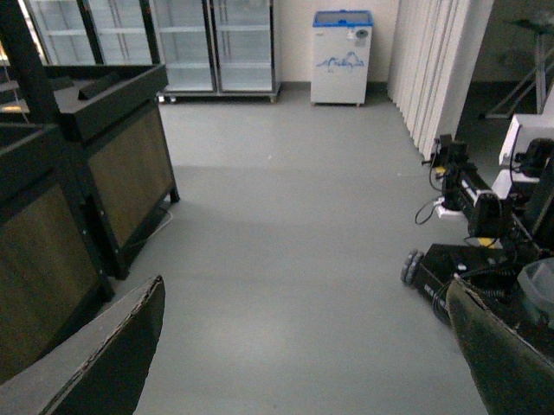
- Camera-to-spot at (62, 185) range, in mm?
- 1069mm
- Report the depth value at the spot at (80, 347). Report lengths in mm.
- 70mm
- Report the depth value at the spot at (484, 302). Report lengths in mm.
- 85mm
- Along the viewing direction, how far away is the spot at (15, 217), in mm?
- 912mm
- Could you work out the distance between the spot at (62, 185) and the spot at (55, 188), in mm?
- 27mm
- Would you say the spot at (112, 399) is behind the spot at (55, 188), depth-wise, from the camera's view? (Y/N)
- N
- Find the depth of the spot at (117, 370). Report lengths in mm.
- 76mm
